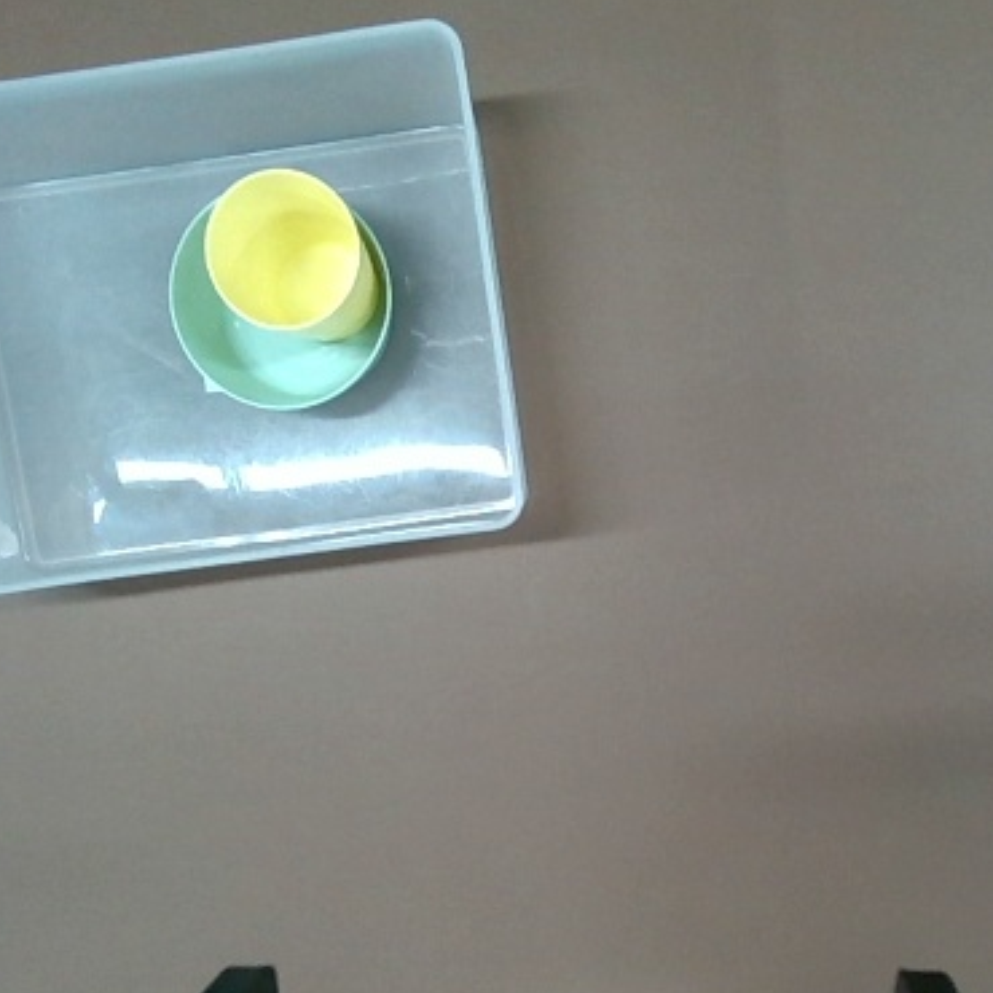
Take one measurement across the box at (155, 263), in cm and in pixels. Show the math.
Real size ≈ 25.4 cm
Edge pixels: (128, 67), (198, 569)
Size in pixels = √((198 − 128)² + (569 − 67)²) = 507 px
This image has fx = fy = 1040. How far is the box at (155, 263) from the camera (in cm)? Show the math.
Depth = focal length × real size / size in pixels = 1040 × 25.4 / 507 = 52.1 cm
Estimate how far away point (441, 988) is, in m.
0.634
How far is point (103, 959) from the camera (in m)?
0.632
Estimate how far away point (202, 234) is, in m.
0.560
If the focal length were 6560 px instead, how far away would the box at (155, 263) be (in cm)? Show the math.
Depth = focal length × real size / size in pixels = 6560 × 25.4 / 507 = 328.6 cm
